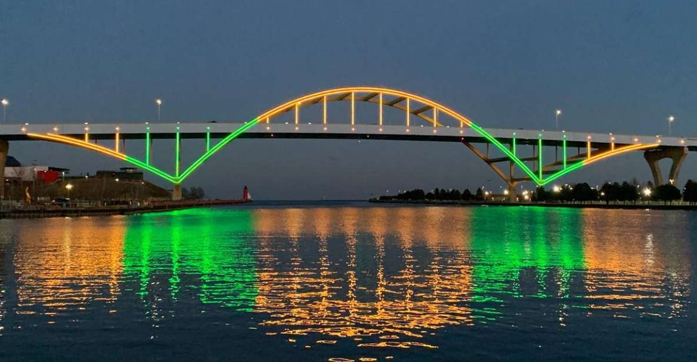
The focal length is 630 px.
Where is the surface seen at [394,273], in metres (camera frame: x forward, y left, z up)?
(16.66, -1.22, -2.46)

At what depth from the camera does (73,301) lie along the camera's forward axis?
12125 millimetres

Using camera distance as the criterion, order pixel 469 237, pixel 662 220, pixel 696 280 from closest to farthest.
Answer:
1. pixel 696 280
2. pixel 469 237
3. pixel 662 220

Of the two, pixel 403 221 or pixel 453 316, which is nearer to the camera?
pixel 453 316

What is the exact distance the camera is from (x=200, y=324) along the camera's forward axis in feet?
33.5

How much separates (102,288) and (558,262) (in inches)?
526

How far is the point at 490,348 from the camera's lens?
8727 millimetres

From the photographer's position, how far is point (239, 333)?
9.59 metres

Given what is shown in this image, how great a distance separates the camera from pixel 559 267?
18422mm

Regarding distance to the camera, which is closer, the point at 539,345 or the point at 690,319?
the point at 539,345

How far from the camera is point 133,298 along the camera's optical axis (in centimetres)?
1264

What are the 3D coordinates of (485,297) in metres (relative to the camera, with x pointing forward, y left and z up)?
(12.88, -2.81, -2.38)

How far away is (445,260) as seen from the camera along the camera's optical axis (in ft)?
65.9

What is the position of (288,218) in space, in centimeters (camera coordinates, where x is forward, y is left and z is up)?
(6059, 579, -360)

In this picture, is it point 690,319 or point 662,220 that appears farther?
point 662,220

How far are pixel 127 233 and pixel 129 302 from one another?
23.2m

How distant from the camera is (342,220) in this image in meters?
56.8

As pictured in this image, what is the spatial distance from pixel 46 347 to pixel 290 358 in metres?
3.51

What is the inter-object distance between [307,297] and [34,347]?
17.5 feet

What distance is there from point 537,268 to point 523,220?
37186 mm

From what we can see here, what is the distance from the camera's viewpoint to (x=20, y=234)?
32.4 metres

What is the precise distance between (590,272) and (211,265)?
10.7m

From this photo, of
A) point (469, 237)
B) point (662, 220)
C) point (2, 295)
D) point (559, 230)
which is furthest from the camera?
point (662, 220)
